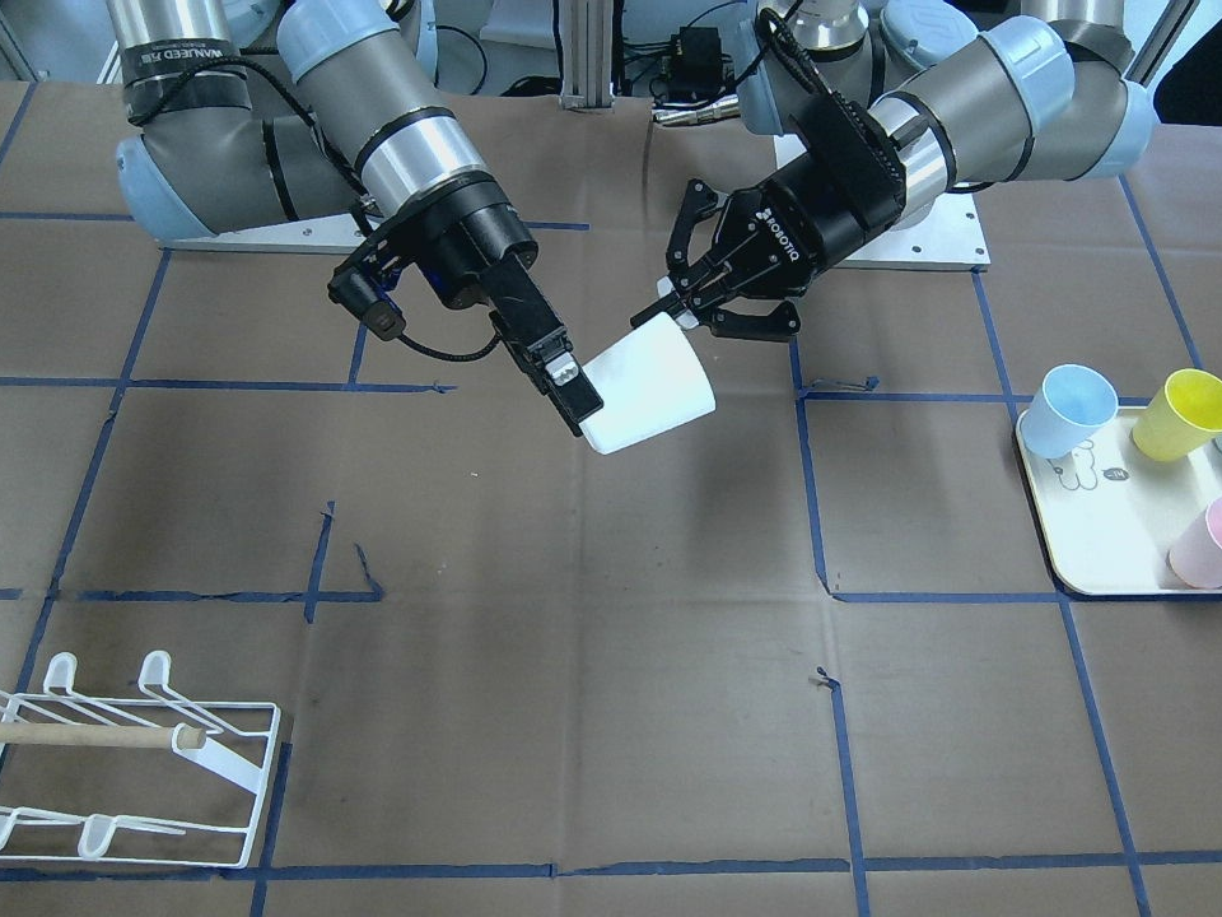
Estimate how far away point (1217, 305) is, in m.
1.08
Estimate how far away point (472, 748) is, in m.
0.78
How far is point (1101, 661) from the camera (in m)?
0.84
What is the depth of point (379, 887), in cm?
71.9
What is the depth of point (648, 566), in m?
0.87
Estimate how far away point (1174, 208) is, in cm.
115.7
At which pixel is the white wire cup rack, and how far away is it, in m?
(206, 804), 0.746 m
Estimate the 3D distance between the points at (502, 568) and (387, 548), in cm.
11.4
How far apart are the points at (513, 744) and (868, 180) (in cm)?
54.9
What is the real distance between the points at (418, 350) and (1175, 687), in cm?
83.5
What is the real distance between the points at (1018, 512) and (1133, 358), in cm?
27.4
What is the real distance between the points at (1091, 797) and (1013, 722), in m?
0.09
